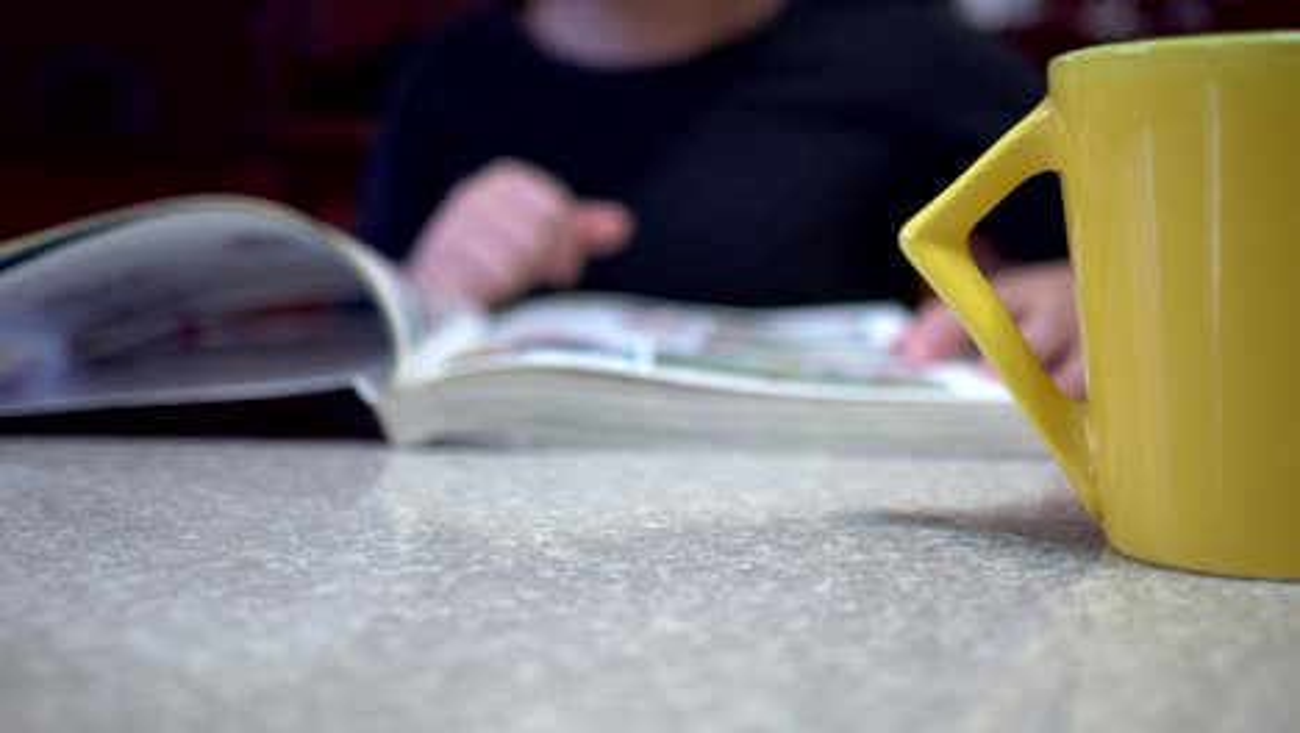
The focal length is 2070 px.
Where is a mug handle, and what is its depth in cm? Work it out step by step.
Position in the image: (984, 306)
Edge pixels: (973, 167), (1095, 517)
Apparent size = sqrt((1095 - 973)^2 + (517 - 167)^2) = 371 px
Real size ≈ 6.6 cm
Depth = focal length * real size / apparent size = 2070 * 6.6 / 371 = 36.8 cm
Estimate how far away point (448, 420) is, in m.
0.47
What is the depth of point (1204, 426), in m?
0.34
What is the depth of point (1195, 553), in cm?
34.9
